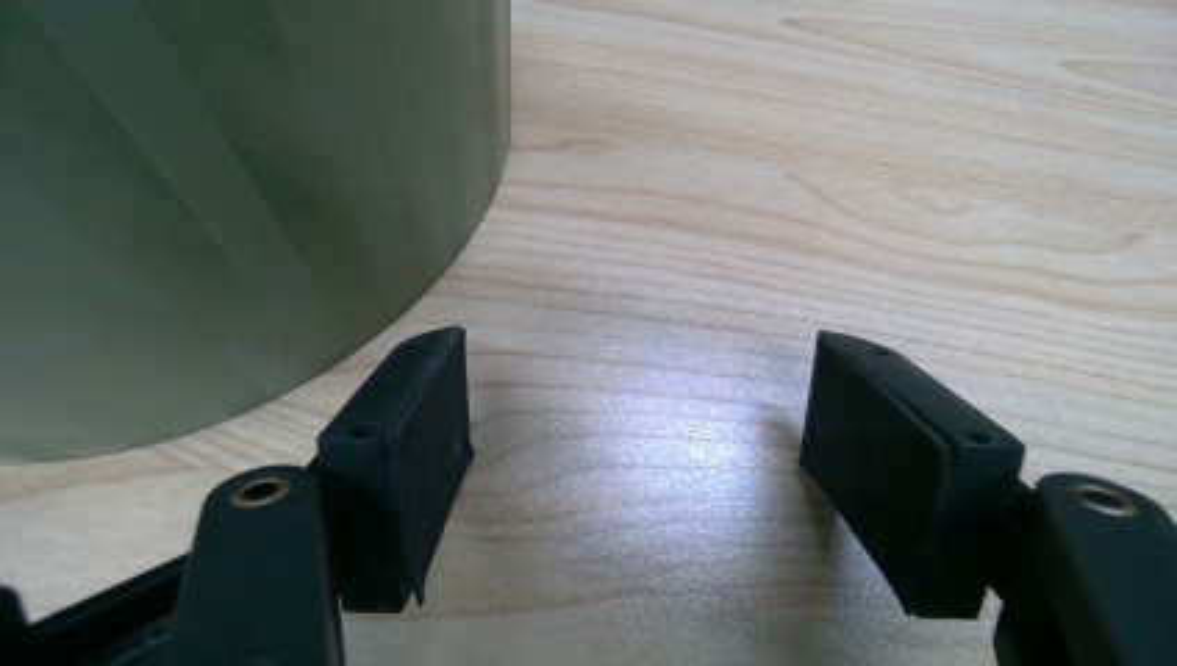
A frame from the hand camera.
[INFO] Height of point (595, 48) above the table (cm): 0.0
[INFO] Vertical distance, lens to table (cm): 10.5
